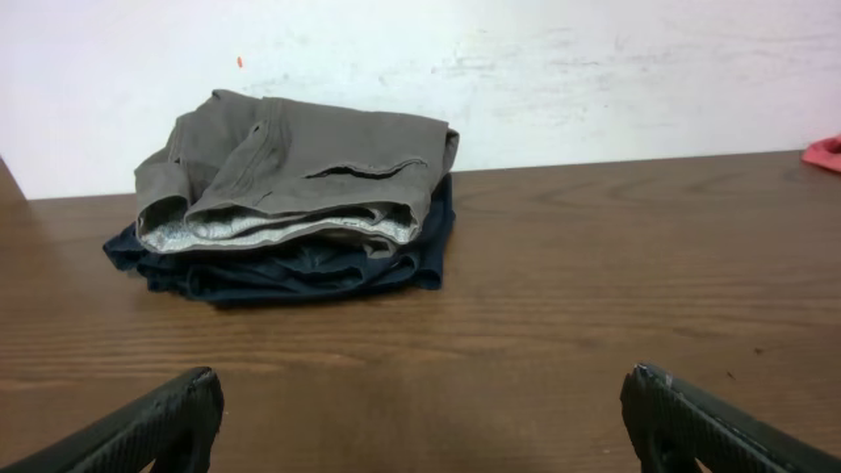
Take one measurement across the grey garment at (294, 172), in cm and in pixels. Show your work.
Real size ≈ 27.3 cm
Endpoints: (136, 172), (447, 172)
Size in the image = 447 − 136 = 311 px
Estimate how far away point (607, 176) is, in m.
0.581
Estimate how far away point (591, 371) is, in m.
0.305
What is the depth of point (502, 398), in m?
0.289
